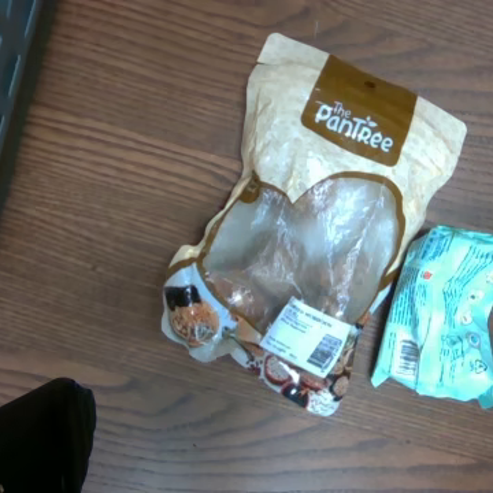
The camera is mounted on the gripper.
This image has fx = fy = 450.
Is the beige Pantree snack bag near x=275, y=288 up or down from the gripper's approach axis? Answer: down
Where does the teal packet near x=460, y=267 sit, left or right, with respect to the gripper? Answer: right
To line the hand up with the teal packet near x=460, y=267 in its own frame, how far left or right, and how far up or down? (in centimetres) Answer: 10.4 centimetres right; 6.6 centimetres down
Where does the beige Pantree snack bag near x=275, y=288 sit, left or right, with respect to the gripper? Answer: left
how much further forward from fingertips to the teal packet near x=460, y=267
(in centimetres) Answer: 18.1 centimetres
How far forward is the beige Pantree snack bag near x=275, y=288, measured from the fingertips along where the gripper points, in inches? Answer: 6.5 inches
